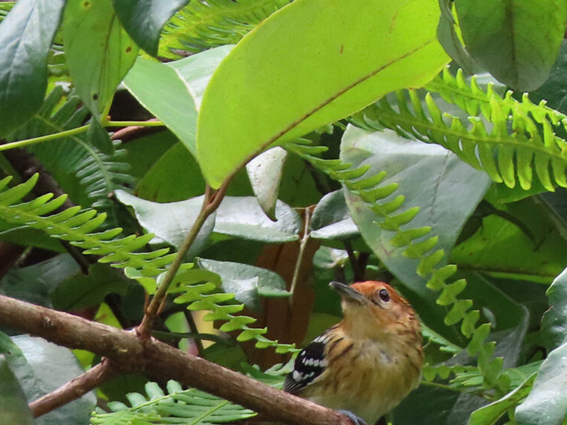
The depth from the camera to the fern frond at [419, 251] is 573 mm.
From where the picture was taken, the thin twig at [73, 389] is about 510 mm away.
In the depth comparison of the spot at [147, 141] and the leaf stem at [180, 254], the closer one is the leaf stem at [180, 254].
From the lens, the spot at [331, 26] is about 469 mm away.
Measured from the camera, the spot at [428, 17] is 468 mm away.
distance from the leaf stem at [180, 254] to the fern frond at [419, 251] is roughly 128 mm
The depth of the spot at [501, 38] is 494 mm.
